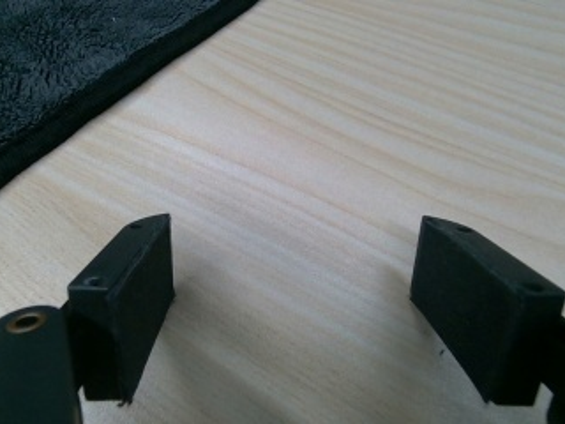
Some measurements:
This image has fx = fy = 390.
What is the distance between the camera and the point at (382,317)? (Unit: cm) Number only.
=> 10.5
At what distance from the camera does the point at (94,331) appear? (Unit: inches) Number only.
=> 2.4
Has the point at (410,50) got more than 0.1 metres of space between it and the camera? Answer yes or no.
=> yes
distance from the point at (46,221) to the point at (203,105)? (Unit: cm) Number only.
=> 6.7
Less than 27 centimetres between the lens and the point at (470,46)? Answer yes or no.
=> yes
